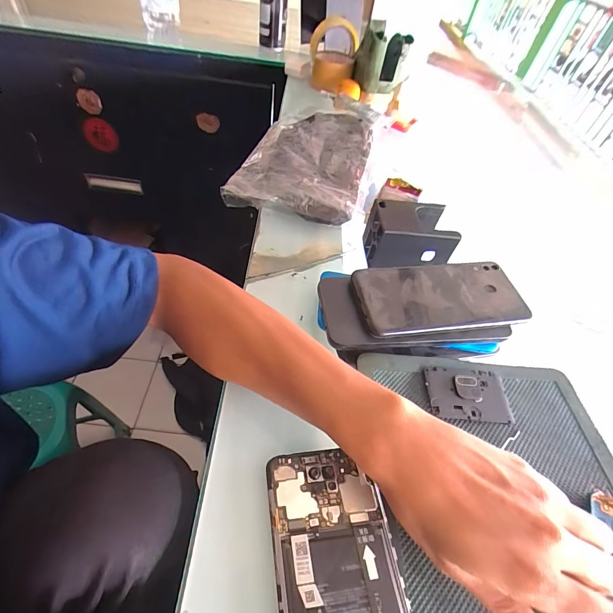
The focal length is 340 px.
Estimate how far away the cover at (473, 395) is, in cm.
28.4
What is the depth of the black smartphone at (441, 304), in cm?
30.6
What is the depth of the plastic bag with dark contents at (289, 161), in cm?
50.2
